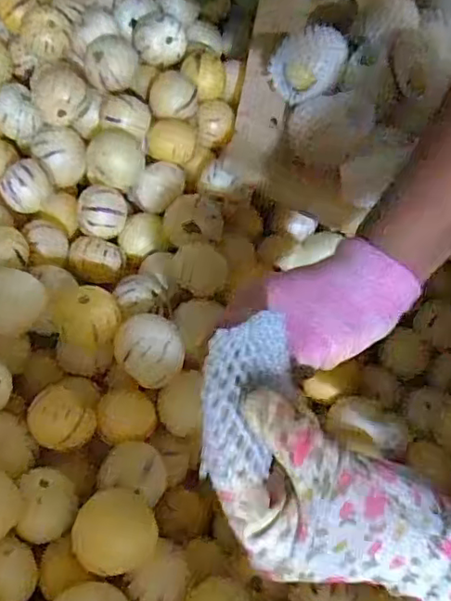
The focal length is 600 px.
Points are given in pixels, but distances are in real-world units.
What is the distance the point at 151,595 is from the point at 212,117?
0.418 m

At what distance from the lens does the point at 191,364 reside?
0.479m

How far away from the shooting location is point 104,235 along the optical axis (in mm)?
532

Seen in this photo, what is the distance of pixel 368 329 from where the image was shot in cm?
35.3

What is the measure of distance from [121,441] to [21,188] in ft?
0.744

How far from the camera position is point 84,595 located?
1.232 feet

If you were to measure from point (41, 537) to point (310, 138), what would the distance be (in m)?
0.415

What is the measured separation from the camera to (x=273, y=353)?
0.302 metres

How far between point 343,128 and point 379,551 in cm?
41.5

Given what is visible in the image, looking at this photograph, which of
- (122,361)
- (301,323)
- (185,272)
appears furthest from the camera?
(185,272)

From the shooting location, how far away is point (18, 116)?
533mm

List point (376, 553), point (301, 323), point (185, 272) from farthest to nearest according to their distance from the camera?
1. point (185, 272)
2. point (301, 323)
3. point (376, 553)

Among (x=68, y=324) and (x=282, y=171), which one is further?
(x=282, y=171)

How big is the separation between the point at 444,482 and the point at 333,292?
10.17 inches

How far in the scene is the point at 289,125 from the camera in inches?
22.96

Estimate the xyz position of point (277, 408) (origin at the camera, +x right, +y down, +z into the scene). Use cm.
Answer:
(2.3, 4.9, 27.3)

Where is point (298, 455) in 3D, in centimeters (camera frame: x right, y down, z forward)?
(3.3, 6.9, 27.1)

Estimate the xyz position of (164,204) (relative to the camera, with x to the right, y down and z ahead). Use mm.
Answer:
(-55, -88, 551)

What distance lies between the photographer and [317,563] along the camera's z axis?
0.273 meters

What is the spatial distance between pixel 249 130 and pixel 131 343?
0.838 feet

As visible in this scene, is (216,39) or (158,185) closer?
(158,185)

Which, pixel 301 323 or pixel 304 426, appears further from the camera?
pixel 301 323

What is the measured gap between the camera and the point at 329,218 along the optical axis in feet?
1.775
